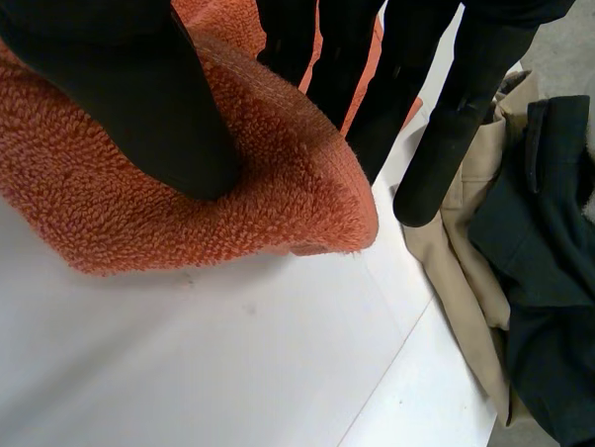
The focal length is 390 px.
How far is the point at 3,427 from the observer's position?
11.9 cm

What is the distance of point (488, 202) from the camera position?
0.250 m

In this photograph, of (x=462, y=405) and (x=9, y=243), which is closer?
(x=9, y=243)

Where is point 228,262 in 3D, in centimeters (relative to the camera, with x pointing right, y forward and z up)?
(-3.1, 17.9, -1.8)

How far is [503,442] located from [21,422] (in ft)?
4.076

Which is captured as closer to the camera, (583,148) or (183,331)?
(183,331)

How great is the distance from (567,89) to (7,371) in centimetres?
72.7

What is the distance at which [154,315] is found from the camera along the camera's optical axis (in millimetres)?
154

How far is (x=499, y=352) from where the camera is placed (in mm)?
292

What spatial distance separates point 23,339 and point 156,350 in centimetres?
4.5

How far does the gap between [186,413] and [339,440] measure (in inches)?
3.63

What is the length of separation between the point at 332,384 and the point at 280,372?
38 mm

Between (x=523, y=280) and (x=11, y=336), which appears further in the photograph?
(x=523, y=280)

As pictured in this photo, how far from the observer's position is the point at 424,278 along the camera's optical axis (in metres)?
0.287

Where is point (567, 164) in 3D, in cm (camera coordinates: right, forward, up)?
(15.3, 21.9, 3.3)

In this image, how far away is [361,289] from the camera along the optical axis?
239 mm

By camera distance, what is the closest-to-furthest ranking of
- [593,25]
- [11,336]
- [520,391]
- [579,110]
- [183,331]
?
[11,336] < [183,331] < [579,110] < [520,391] < [593,25]

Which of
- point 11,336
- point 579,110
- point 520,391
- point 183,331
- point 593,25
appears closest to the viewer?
point 11,336

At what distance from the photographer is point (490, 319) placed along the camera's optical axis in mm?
287

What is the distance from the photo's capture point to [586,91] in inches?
22.50

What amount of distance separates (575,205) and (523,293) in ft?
0.207

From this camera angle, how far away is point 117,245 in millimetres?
122

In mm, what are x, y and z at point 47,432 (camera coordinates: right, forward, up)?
(-81, 126, -68)
